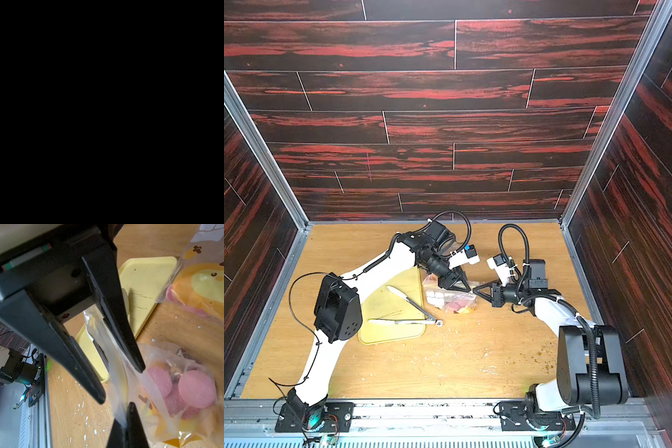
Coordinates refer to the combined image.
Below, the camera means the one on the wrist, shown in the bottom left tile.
(1) Could you tell me the width of the cookies seen at (196, 389)?
Solution: 4.1 cm
(2) What's the distance to the cookies seen at (196, 389) from the camera position?
Solution: 17.5 cm
